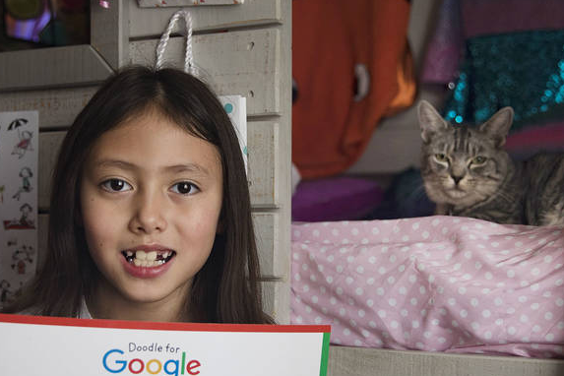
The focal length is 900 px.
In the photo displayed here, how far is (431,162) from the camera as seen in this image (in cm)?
189

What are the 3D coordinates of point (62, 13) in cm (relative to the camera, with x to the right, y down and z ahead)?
(-63, -50, 262)

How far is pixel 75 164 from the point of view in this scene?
1.05 metres

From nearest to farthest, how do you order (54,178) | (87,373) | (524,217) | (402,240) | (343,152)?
(87,373) → (54,178) → (402,240) → (524,217) → (343,152)

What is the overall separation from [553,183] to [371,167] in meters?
0.62

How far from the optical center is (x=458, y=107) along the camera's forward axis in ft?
6.95

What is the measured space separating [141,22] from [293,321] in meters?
0.51

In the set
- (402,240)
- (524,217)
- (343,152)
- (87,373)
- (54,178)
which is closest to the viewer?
(87,373)

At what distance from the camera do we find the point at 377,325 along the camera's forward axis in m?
1.29

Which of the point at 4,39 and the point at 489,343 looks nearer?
the point at 489,343

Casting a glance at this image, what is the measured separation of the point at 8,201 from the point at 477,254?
0.73 m

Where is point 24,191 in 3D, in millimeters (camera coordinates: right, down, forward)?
(-405, 6, 1410)

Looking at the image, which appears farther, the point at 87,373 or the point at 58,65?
the point at 58,65

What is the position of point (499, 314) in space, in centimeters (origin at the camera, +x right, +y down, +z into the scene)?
(29, 17, 121)

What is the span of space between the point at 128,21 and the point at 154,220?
0.50m

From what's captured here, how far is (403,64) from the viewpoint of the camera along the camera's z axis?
223cm

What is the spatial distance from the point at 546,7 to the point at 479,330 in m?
1.01

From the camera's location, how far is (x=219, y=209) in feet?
3.46

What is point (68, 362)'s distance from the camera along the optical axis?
841 mm

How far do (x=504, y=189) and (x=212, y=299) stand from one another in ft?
3.19

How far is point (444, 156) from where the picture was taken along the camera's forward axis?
6.11 feet

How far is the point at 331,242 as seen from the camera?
1.40m

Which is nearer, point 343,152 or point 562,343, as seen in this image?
point 562,343
